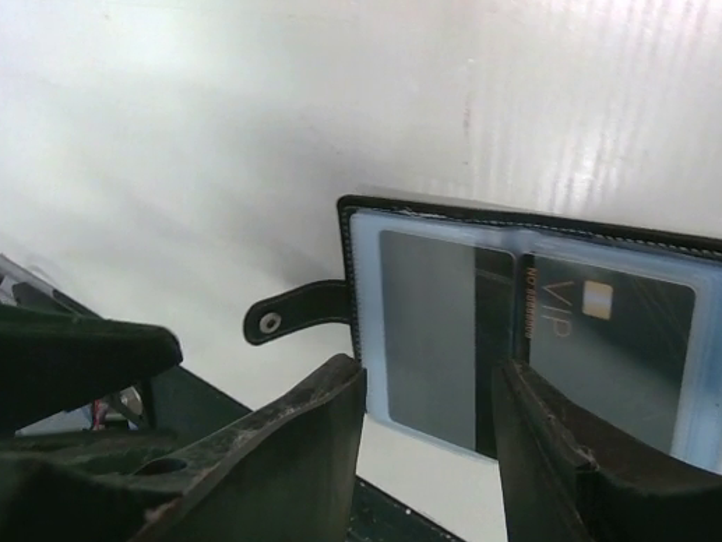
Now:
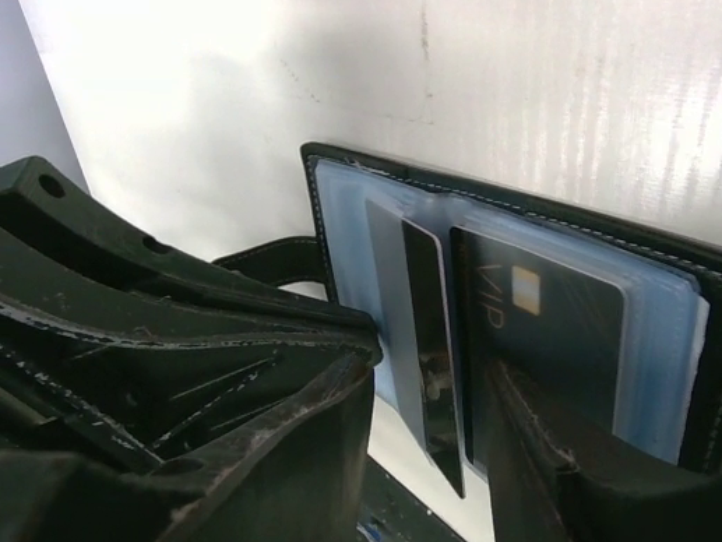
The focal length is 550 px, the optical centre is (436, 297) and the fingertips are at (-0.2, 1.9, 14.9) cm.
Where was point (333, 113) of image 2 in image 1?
[363, 176]
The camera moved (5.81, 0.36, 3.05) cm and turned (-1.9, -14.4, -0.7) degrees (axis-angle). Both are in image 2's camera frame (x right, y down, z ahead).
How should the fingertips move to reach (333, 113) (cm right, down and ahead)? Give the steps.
Same point in image 1: (363, 176)
Lens distortion: small
Without the rotation = (363, 176) rotated by (1.9, 14.4, 0.7) degrees = (504, 157)
Parallax in x = 504 - 333 = 171 px
Pixels from centre = 504 - 436 = 68 px
Depth = (focal length * move right - pixels from centre * move ahead) / parallax = (550 * 5.81 - 68 * 3.05) / 171 = (3195.5 - 207.4) / 171 = 2988.1 / 171 = 17.5 cm
Right of the camera = (x - centre x) * depth / focal length = (333 - 436) * 17.5 / 550 = -3.3 cm
Down from the camera = (y - centre y) * depth / focal length = (113 - 297) * 17.5 / 550 = -5.9 cm
Offset = (right, down, depth) - fingertips = (-3.3, -5.9, 17.5) - (-0.2, 1.9, 14.9) = (-3.1, -7.8, 2.6) cm
Is that point where the fingertips would close? no
